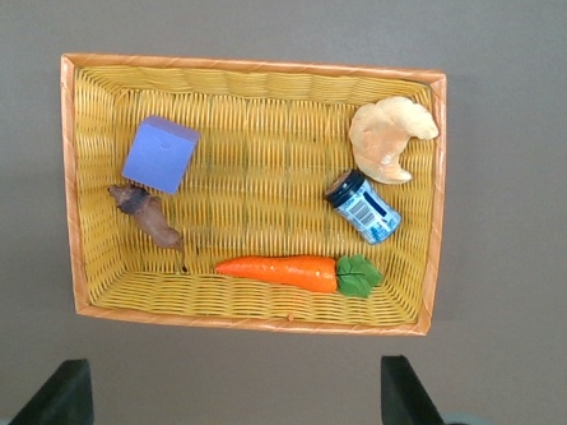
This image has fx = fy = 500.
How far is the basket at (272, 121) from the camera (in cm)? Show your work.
Actual span ≈ 39.3 cm
Edge pixels: (67, 186), (442, 204)
Apparent span = √((442 - 67)² + (204 - 186)²) = 375 px
Distance from the camera = focal length · actual span / apparent span = 500 · 39.3 / 375 = 52.4 cm
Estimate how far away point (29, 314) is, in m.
0.617
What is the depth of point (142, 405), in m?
0.633
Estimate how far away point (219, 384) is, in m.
0.626
